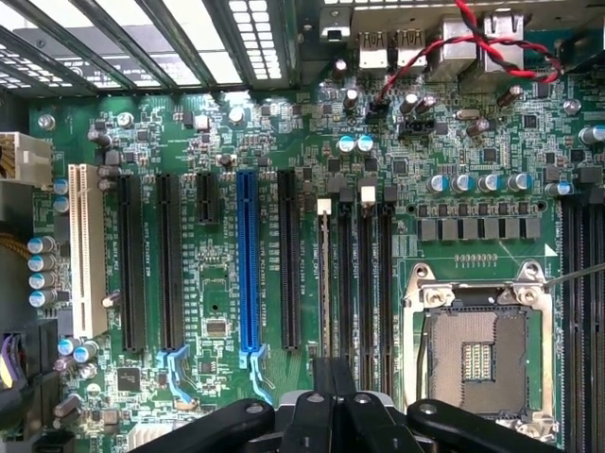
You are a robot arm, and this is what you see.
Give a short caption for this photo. Robot gripper over a computer motherboard
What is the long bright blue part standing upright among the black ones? An expansion card slot
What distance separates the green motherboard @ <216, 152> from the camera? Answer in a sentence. It's about 193 millimeters away.
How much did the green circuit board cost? The photo doesn't show what the board cost, so I can't tell.
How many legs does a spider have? A spider has eight legs.
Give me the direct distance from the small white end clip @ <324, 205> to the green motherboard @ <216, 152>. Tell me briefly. Straight line: 65 millimeters.
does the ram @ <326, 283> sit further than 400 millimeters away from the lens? Nope
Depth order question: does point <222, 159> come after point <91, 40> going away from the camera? Yep
